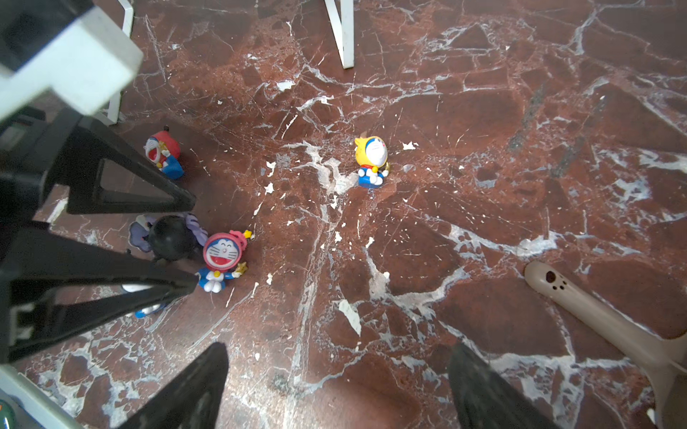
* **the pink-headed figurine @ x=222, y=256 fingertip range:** 13.3 cm
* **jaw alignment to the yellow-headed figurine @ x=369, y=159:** 3.3 cm right, 3.4 cm up
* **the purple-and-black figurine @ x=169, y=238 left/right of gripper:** Left
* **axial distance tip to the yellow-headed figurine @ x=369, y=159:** 14.8 cm
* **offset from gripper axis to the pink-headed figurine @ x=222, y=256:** 8.7 cm left, 2.5 cm down
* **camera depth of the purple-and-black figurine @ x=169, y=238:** 19.7 cm
